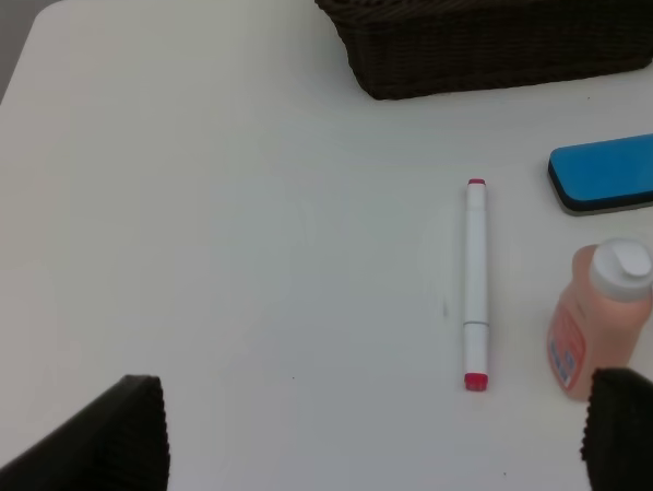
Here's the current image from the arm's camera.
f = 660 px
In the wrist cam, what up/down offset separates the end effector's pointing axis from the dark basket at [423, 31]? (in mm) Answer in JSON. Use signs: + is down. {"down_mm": -23}
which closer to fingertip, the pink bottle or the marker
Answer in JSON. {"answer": "pink bottle"}
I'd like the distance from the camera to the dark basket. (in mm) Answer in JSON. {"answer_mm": 457}
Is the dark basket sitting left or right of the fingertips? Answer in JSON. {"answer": "right"}
